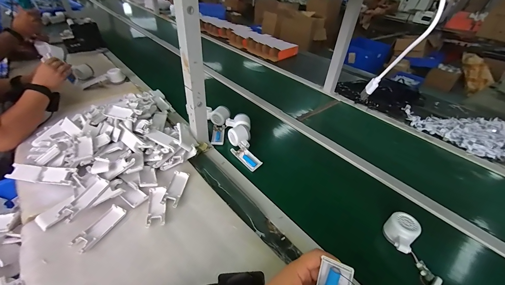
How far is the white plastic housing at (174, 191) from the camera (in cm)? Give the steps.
Edges: (188, 173), (172, 206)
Actual size ≈ 8.9 cm
Size in the image = √((188 - 172)² + (206 - 173)²) = 37 px
Focal length ≈ 220 px
Distance = focal length · actual size / size in the image = 220 · 8.9 / 37 = 52.9 cm
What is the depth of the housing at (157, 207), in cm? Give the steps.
Edges: (151, 187), (149, 227)
Actual size ≈ 9.0 cm
Size in the image = √((151 - 149)² + (227 - 187)²) = 40 px
Distance = focal length · actual size / size in the image = 220 · 9.0 / 40 = 49.5 cm
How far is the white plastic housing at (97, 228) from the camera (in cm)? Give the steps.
Edges: (78, 251), (125, 210)
Actual size ≈ 12.9 cm
Size in the image = √((125 - 78)² + (251 - 210)²) = 62 px
Distance = focal length · actual size / size in the image = 220 · 12.9 / 62 = 45.8 cm
